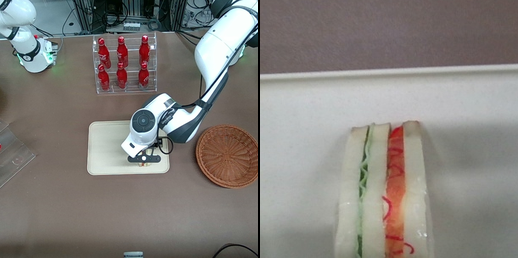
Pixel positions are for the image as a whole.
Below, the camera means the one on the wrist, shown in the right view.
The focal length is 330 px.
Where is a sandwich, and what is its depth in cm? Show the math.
Pixel: (383, 242)
Opposite edges: (334, 243), (433, 247)
Span in the image = √((433 - 334)² + (247 - 243)²) = 99 px
Physical span ≈ 5.0 cm
Distance = focal length · physical span / span in the image = 330 · 5.0 / 99 = 16.7 cm
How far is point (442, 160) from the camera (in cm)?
22.7
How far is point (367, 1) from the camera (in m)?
0.207
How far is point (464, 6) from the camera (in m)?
0.205
